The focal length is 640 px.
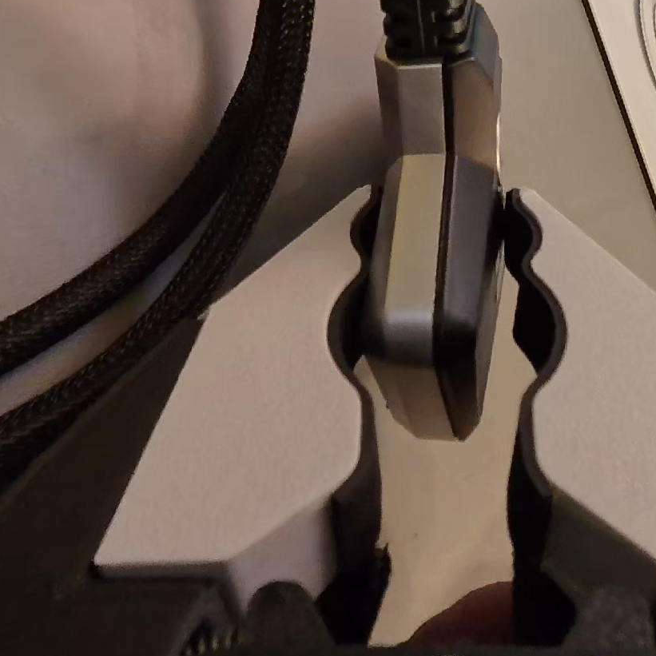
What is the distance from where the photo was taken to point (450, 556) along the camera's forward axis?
0.530 feet

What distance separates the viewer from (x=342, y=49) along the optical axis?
158 millimetres

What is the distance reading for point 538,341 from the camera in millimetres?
101

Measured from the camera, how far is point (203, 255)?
0.394 feet

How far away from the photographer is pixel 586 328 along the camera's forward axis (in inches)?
3.46

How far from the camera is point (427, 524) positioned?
6.23 inches

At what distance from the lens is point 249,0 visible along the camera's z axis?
0.14m
